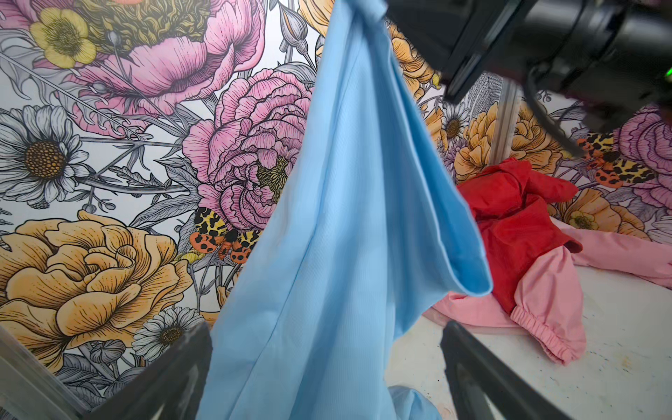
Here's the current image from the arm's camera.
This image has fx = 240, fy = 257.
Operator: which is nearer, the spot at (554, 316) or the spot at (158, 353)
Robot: the spot at (554, 316)
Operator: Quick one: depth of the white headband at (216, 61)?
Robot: white headband not visible
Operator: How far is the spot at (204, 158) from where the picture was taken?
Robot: 417 millimeters
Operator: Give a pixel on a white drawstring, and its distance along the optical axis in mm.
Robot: no white drawstring in view
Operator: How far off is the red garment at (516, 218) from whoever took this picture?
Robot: 545 millimeters
